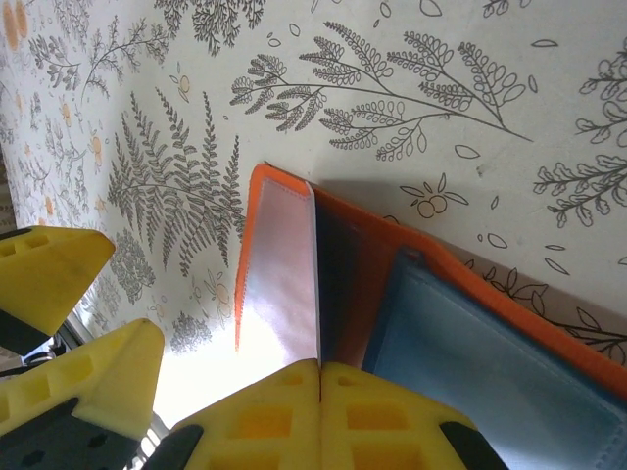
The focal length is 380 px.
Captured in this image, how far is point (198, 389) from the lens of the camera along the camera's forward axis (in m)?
0.232

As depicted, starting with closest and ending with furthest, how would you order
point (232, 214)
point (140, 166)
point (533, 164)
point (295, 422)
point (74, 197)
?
point (295, 422) → point (533, 164) → point (232, 214) → point (140, 166) → point (74, 197)

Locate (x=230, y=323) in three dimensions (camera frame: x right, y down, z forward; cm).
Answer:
(-4.3, 4.4, 19.0)

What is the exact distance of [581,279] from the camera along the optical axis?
0.278 feet

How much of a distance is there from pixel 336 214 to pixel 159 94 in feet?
0.410

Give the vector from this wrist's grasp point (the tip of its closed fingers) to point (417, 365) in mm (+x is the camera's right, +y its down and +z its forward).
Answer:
(28, 2, 17)

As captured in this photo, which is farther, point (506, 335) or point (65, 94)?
point (65, 94)

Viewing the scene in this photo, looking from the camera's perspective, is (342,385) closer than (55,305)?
Yes

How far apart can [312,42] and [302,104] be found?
0.063 feet

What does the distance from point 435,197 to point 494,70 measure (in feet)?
0.109

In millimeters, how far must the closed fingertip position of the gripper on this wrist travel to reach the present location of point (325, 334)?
45

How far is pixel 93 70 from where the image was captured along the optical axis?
0.240 m

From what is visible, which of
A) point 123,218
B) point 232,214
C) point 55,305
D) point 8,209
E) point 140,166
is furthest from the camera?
point 8,209

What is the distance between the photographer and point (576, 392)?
0.082 metres

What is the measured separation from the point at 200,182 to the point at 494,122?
0.134 meters

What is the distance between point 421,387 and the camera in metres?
0.110

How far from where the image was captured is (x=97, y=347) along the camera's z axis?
0.134m

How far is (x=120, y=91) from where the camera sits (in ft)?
0.721

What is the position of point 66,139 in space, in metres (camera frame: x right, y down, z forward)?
(-0.200, -0.076, 0.302)

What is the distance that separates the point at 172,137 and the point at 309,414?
164 millimetres

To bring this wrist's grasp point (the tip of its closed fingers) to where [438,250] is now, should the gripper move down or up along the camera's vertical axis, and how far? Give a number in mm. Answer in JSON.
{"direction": "up", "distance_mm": 31}

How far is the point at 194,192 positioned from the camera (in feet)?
0.613

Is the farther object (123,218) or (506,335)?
(123,218)

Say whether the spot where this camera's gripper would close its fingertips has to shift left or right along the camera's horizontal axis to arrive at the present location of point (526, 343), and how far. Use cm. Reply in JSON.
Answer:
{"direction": "right", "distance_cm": 4.8}

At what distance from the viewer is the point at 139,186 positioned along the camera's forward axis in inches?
8.98

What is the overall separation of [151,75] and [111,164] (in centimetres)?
8.5

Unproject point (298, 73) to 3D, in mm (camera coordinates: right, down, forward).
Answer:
(-6, -54, 127)
